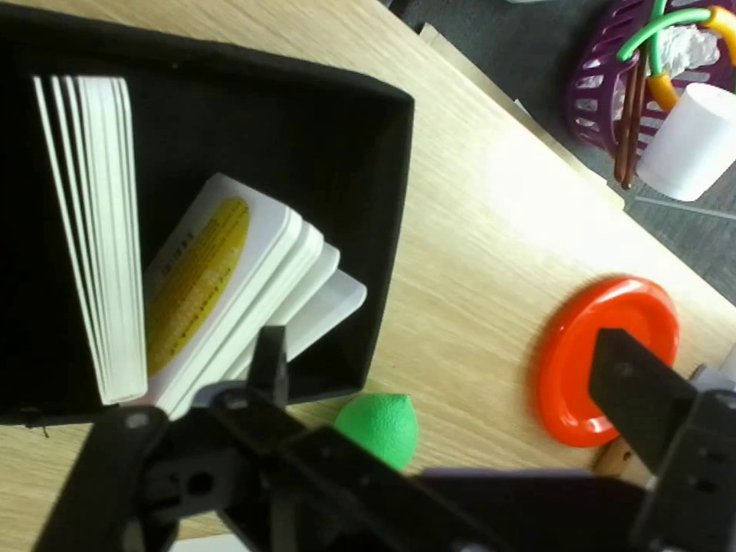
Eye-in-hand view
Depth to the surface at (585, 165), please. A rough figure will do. 69 centimetres
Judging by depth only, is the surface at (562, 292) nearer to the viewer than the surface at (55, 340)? No
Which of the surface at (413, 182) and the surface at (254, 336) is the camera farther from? The surface at (413, 182)
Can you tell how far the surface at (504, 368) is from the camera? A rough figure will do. 40 centimetres
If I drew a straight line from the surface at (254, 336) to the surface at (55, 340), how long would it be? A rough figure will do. 12 centimetres
